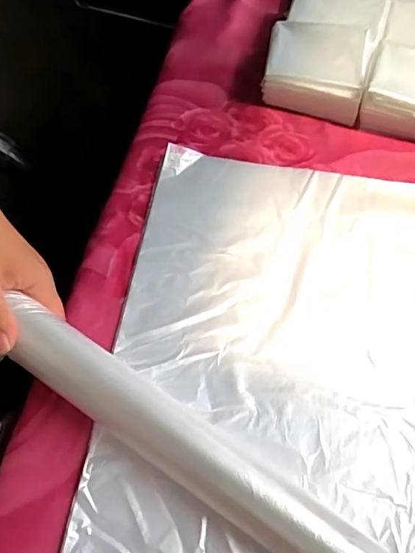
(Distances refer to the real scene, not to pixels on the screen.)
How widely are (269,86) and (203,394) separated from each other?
276mm

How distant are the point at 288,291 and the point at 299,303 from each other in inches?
0.50

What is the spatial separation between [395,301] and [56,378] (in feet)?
0.84

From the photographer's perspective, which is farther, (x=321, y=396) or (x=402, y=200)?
(x=402, y=200)

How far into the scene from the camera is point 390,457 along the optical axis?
320 mm

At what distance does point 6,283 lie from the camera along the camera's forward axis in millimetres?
312

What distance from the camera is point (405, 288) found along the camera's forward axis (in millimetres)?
371

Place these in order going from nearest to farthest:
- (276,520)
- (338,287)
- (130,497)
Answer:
(276,520) → (130,497) → (338,287)

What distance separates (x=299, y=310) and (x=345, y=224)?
0.09 meters

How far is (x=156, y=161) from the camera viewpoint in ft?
1.38

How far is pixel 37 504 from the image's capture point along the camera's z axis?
0.30 meters

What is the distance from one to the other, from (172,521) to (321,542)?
93 millimetres

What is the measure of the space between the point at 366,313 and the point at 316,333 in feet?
0.14

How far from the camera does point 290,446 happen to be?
32.2 centimetres

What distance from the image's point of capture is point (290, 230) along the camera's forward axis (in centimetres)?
39.1

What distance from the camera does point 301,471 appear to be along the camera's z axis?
1.039ft

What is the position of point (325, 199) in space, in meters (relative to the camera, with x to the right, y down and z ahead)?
(0.100, -0.065, 0.401)

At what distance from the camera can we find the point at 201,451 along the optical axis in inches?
11.33

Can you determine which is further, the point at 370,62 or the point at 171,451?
the point at 370,62

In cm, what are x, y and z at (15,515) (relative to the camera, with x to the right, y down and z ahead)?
(-12.5, 15.5, 30.3)

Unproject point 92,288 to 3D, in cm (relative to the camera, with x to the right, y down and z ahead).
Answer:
(-9.2, 1.0, 37.3)

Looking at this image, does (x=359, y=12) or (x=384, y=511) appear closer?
(x=384, y=511)

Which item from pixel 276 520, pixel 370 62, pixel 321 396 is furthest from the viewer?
pixel 370 62
